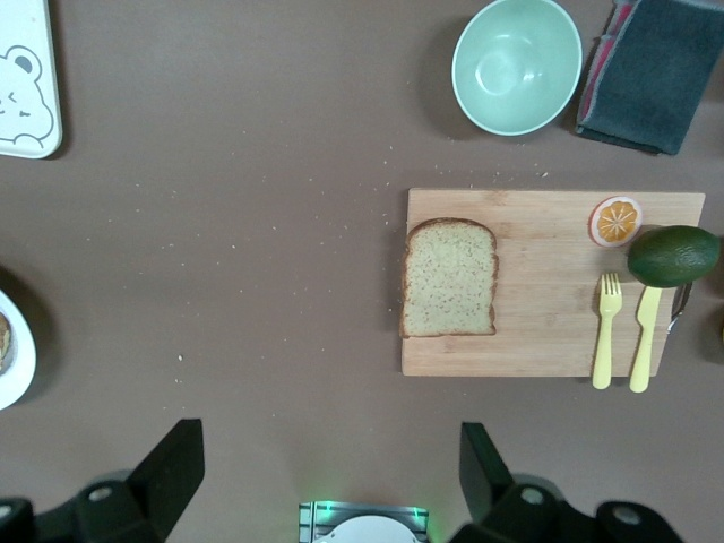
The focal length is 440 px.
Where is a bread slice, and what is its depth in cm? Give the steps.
Pixel: (450, 259)
Endpoints: (402, 277), (495, 280)
Span in the image = √((495 − 402)² + (280 − 277)²) = 93 px
Physical span ≈ 10.6 cm
Distance from the camera = focal length × physical span / span in the image = 440 × 10.6 / 93 = 50.2 cm
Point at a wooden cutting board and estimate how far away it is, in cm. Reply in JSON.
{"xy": [551, 263], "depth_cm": 50.8}
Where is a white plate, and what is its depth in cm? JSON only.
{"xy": [16, 378], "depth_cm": 55.1}
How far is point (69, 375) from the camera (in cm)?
58.3
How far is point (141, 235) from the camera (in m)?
0.517
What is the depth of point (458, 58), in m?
0.414
